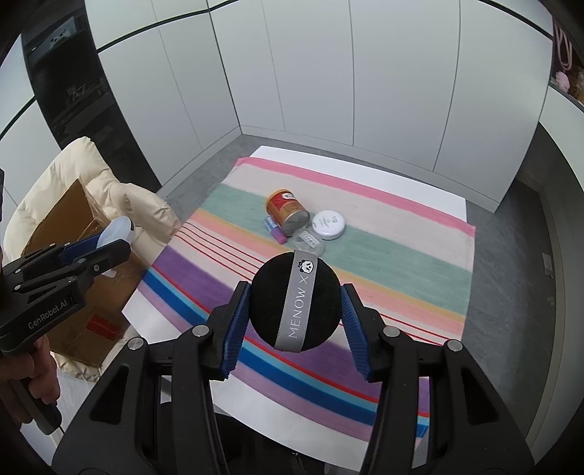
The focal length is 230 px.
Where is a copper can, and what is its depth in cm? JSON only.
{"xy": [283, 206], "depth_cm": 36.6}
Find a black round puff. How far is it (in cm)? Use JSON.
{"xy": [270, 281], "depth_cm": 11.5}
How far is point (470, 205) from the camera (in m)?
0.936
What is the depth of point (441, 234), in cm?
35.2
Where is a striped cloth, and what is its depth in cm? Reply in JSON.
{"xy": [406, 254], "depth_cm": 34.0}
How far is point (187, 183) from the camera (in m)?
1.323
